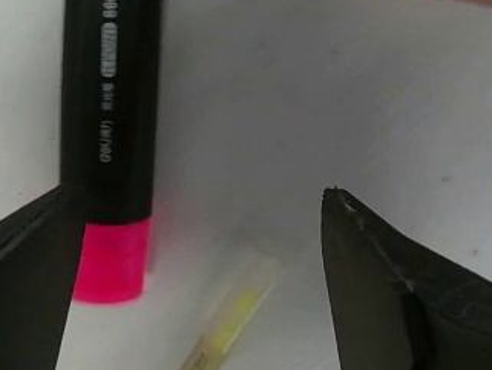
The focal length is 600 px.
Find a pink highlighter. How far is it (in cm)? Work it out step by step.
Position in the image: (112, 42)
Opposite edges: (61, 127), (156, 132)
Apparent span = √((156 − 61)² + (132 − 127)²) = 95 px
Actual span ≈ 2.6 cm
Distance from the camera = focal length × actual span / apparent span = 600 × 2.6 / 95 = 16.4 cm
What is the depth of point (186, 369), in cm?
22.4
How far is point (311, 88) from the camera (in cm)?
17.4
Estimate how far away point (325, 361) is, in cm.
23.1
